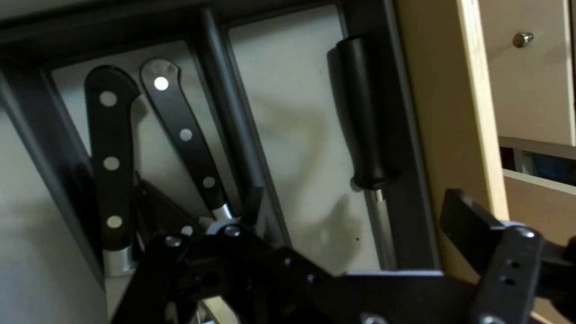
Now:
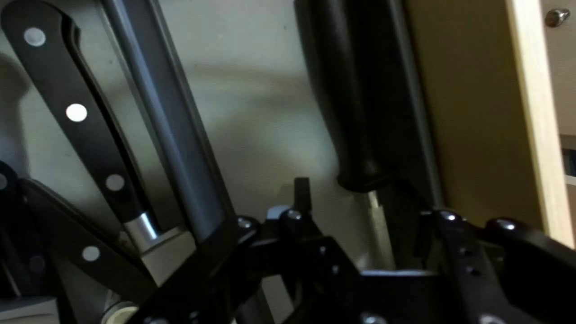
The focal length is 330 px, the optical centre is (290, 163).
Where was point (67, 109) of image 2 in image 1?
[180, 132]
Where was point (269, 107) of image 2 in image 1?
[307, 128]
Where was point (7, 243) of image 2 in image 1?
[141, 223]
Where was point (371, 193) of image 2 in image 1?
[378, 191]
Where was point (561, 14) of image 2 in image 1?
[526, 37]
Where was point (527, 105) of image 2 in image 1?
[481, 140]
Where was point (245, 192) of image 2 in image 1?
[287, 189]
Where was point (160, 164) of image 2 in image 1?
[229, 168]
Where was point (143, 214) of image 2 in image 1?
[224, 204]
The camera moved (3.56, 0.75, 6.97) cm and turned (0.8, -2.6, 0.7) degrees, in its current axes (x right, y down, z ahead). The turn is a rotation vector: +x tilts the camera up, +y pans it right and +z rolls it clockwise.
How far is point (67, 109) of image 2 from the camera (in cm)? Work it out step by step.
Match in image 1: (180, 132)
Lens distortion: small
Without the rotation = (180, 132) rotated by (-0.8, 2.6, -0.7) degrees = (196, 138)
Disparity in x = 196 − 67 = 129 px
Pixels from centre = 196 − 290 = -94 px
Depth = (focal length × move right − pixels from centre × move ahead) / disparity = (330 × 3.56 − (-94) × 6.97) / 129 = (1174.8 − (-655.18)) / 129 = 1829.98 / 129 = 14.2 cm
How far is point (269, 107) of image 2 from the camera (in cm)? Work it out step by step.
Match in image 1: (307, 128)
Lens distortion: small
Without the rotation = (307, 128) rotated by (-0.8, 2.6, -0.7) degrees = (322, 132)
Disparity in x = 322 − 269 = 53 px
Pixels from centre = 322 − 290 = 32 px
Depth = (focal length × move right − pixels from centre × move ahead) / disparity = (330 × 3.56 − 32 × 6.97) / 53 = (1174.8 − 223.04) / 53 = 951.76 / 53 = 18.0 cm
